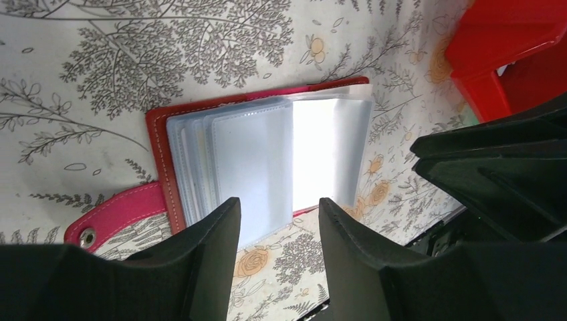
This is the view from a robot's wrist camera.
As for the surface at (295, 73) and the surface at (445, 213), the farther away is the surface at (445, 213).
The picture puts the surface at (108, 187) at a depth of 0.152 meters.
The surface at (392, 245) and the surface at (108, 21) differ in depth, and the closer of them is the surface at (392, 245).
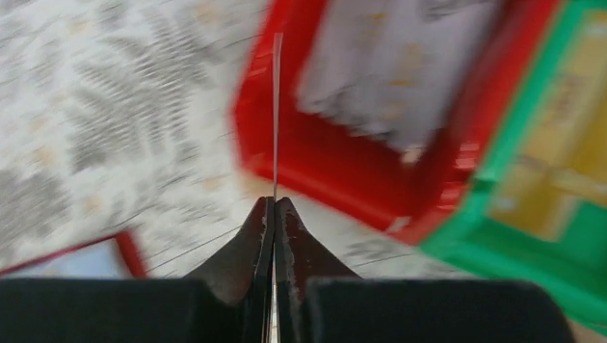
As for the surface at (472, 149) and the surface at (478, 269), the farther away is the surface at (478, 269).
The picture puts the surface at (139, 148) at a depth of 0.314 meters.
The surface at (605, 72) and the surface at (476, 190) differ in depth, and the closer of them is the surface at (476, 190).
